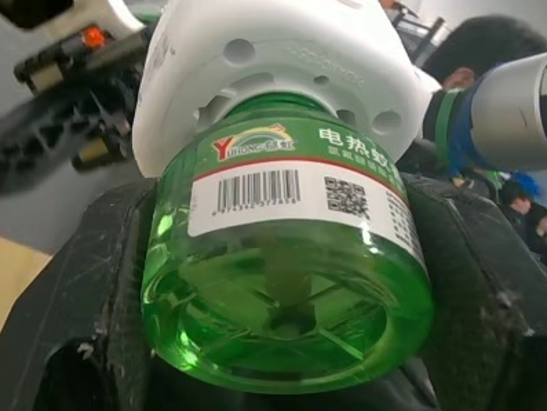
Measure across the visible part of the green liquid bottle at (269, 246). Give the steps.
True span ≈ 3.6 cm
Edge pixels: (145, 267), (411, 223)
Span in the image = √((411 − 145)² + (267 − 223)²) = 270 px
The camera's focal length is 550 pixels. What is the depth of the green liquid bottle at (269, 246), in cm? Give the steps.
Distance from the camera = focal length × true span ÷ span in the image = 550 × 3.6 ÷ 270 = 7.3 cm
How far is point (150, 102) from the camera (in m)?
0.110
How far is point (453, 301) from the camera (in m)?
0.069
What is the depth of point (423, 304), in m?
0.071
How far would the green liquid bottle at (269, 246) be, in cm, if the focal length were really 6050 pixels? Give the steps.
Distance from the camera = focal length × true span ÷ span in the image = 6050 × 3.6 ÷ 270 = 80.7 cm
